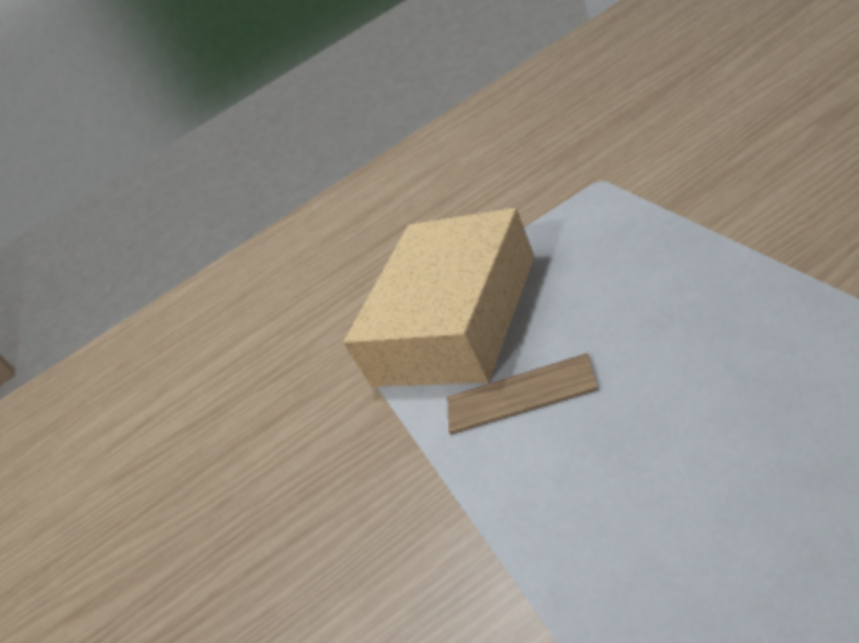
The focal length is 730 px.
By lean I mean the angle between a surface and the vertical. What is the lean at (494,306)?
0 degrees.
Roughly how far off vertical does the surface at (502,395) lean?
90 degrees.
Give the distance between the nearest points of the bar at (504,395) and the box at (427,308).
0.4 cm.
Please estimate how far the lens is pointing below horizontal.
35 degrees.
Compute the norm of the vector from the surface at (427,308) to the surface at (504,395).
8.3 cm.
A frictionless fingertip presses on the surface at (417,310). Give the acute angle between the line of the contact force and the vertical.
0 degrees.
